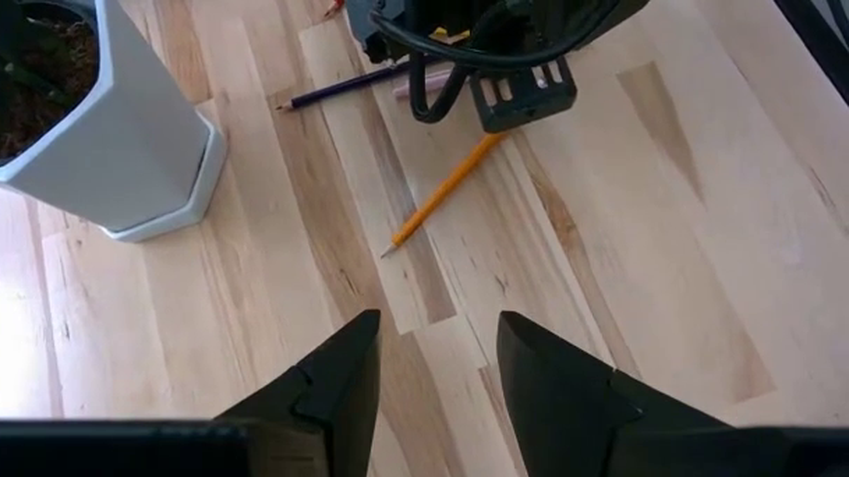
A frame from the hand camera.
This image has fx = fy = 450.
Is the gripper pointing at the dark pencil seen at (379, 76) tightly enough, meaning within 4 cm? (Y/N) N
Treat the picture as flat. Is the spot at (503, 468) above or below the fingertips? below
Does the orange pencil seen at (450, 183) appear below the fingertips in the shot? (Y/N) N
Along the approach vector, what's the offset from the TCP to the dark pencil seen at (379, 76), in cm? 30.9 cm
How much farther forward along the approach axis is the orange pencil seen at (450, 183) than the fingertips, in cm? 25.2 cm
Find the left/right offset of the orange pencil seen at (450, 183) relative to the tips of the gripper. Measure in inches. 0.9 in to the right
